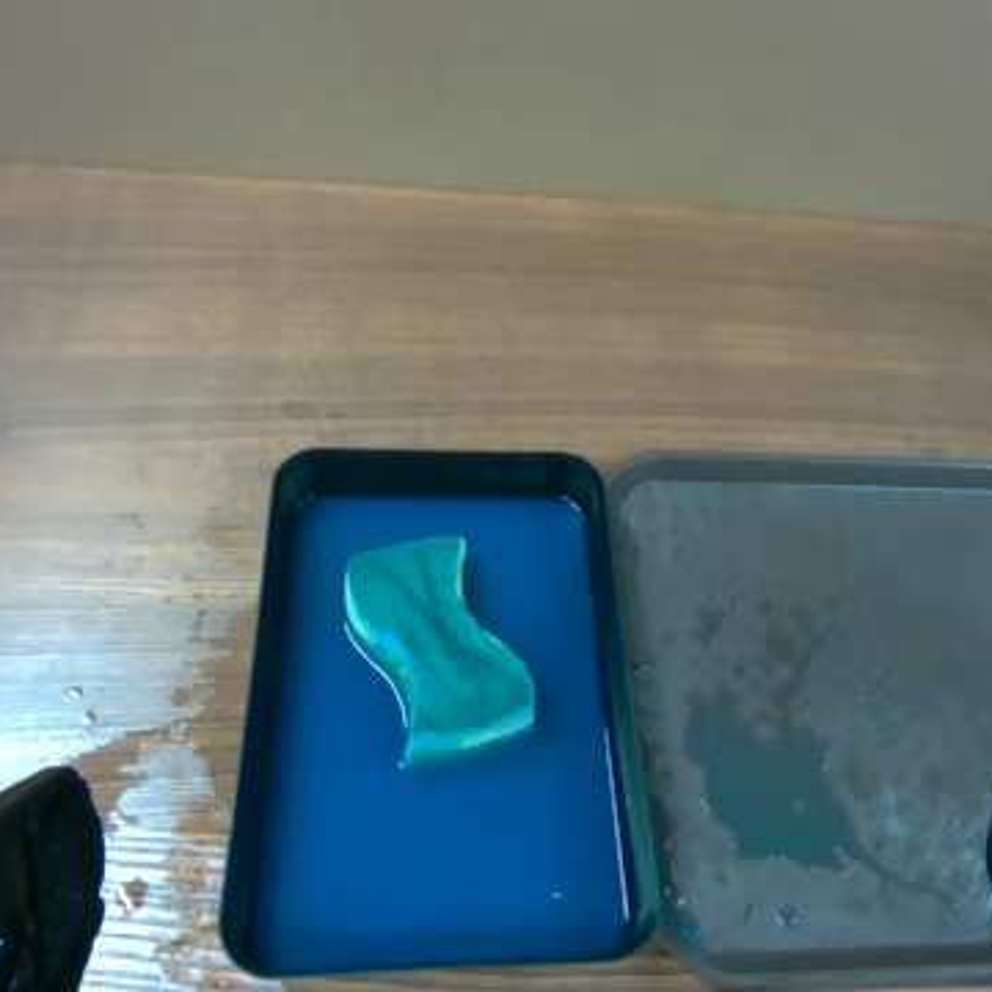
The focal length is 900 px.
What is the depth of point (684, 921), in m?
0.421
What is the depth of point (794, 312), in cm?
67.8
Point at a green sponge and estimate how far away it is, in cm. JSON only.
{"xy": [456, 673], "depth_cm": 45.0}
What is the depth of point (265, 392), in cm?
58.0
